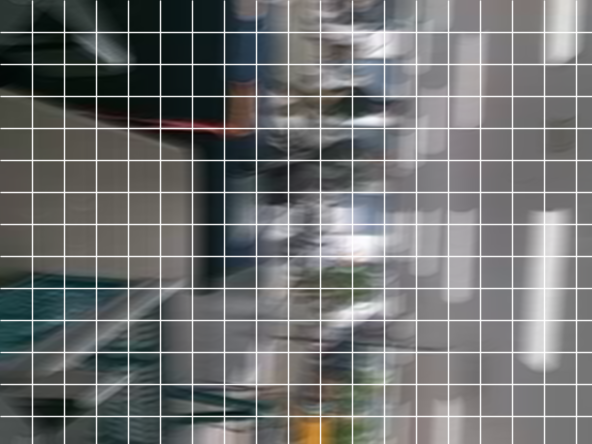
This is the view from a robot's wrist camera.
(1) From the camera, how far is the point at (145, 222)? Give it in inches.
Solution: Estimated at 27.2 inches.
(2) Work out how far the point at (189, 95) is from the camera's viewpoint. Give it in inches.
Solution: Its depth is about 45.0 inches.
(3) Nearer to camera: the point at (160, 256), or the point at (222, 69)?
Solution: The point at (160, 256), it seems.
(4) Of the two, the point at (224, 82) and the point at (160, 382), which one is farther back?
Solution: It would be the point at (224, 82).
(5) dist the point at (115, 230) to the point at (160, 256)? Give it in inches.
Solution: Just about 5.6 inches.
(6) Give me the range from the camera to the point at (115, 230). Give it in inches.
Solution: Close to 24.1 inches.
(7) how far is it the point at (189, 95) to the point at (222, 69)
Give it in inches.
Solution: ~4.6 inches
